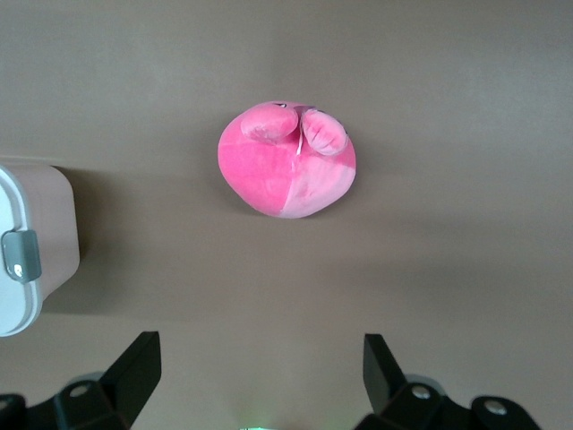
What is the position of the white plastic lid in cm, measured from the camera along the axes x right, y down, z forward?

[-33.7, 9.7, 43.1]

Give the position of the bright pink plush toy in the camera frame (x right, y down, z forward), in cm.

[-0.1, -6.7, 39.4]

